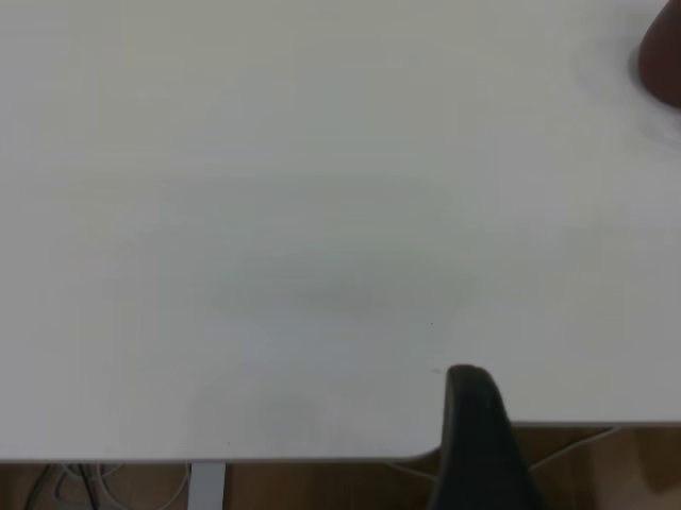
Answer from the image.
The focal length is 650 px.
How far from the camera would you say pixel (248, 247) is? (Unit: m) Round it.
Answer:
Looks like 0.52 m.
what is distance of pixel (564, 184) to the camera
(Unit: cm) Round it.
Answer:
It's about 56 cm away.
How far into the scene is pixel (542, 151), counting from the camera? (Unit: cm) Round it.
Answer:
It's about 57 cm away.
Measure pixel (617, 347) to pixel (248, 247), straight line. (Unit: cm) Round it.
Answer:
I'd say 29 cm.
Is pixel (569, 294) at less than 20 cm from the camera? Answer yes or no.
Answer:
no
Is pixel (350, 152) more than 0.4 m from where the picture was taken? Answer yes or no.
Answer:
yes
